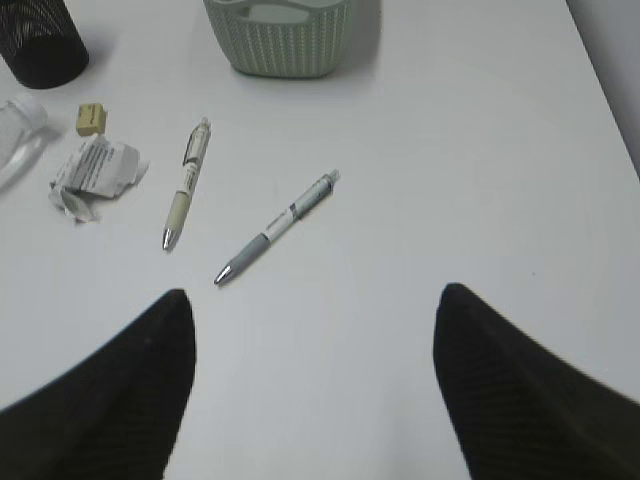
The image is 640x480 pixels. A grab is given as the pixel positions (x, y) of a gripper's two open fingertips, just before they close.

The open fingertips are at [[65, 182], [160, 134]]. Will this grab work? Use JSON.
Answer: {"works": false, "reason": "slips"}

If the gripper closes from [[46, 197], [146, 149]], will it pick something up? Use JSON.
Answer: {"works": true}

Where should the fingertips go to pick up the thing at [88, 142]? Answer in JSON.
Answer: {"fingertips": [[46, 202], [146, 149]]}

